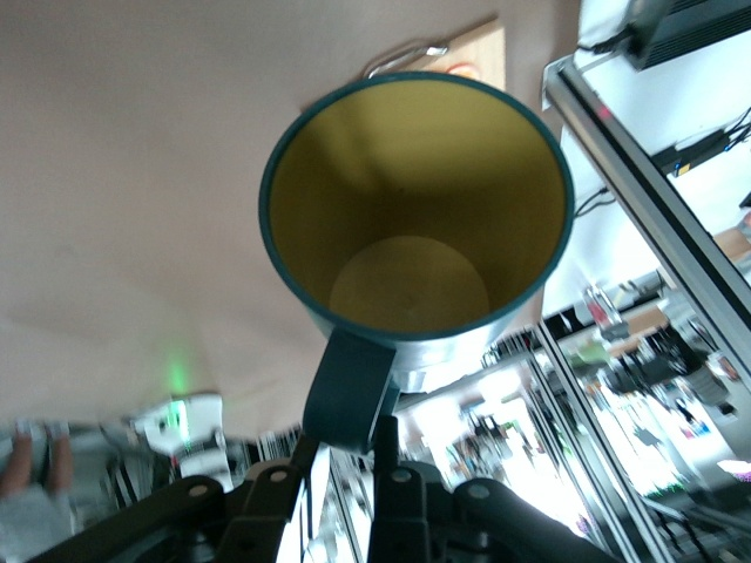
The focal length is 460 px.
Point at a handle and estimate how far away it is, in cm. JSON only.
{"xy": [428, 49], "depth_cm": 49.2}
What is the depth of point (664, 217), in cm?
48.4
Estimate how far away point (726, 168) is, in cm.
108.2
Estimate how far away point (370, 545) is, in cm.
8.5
